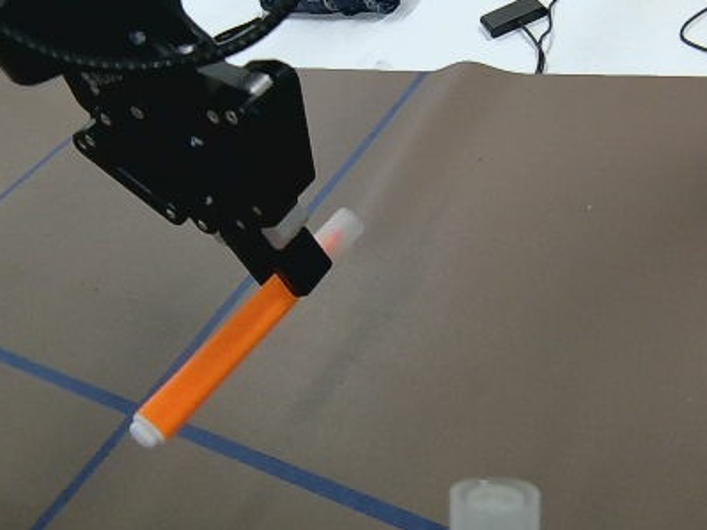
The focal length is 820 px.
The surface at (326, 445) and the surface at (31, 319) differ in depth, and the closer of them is the surface at (326, 445).
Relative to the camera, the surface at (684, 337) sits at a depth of 44.2 cm.
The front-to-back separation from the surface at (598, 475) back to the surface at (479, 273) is 13.5 cm.
